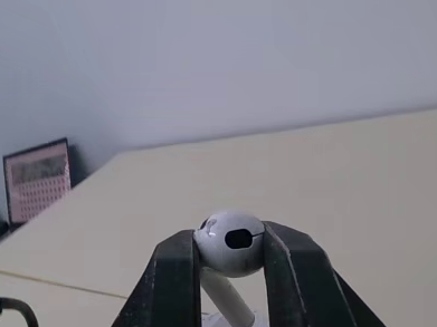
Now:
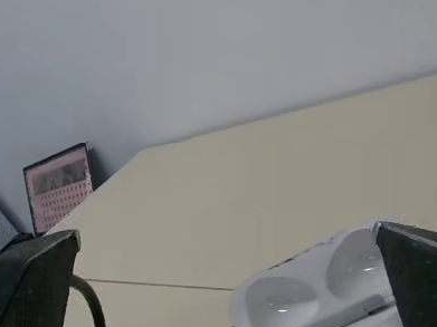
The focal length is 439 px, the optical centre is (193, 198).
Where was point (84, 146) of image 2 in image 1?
[65, 142]
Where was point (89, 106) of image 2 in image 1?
[74, 103]
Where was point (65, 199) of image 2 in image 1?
[42, 191]
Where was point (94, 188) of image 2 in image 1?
[72, 185]
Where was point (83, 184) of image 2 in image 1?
[61, 179]
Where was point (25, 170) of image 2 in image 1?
[5, 158]
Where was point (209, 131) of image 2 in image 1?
[189, 140]
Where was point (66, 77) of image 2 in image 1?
[53, 72]
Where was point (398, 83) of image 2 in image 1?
[372, 116]
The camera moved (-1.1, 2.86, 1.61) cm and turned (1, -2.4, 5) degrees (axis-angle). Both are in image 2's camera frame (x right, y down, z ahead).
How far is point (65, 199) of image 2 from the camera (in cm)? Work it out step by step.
In image 1: (42, 191)
Lens distortion: small
With the camera's turn undone = (42, 191) rotated by (-1, 2.4, -5) degrees = (63, 211)
Disparity in y = 211 − 199 = 12 px
Pixels from centre = 211 − 198 = 13 px
Depth = (focal length × move down − pixels from centre × move ahead) ÷ disparity = (439 × 2.86 − 13 × 1.61) ÷ 12 = (1255.54 − 20.93) ÷ 12 = 1234.61 ÷ 12 = 102.9 cm
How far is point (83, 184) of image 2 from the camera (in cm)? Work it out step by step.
In image 1: (61, 179)
Lens distortion: small
With the camera's turn undone = (61, 179) rotated by (-1, 2.4, -5) degrees = (80, 197)
Disparity in y = 197 − 184 = 13 px
Pixels from centre = 197 − 198 = -1 px
Depth = (focal length × move down − pixels from centre × move ahead) ÷ disparity = (439 × 2.86 − (-1) × 1.61) ÷ 13 = (1255.54 − (-1.61)) ÷ 13 = 1257.15 ÷ 13 = 96.7 cm
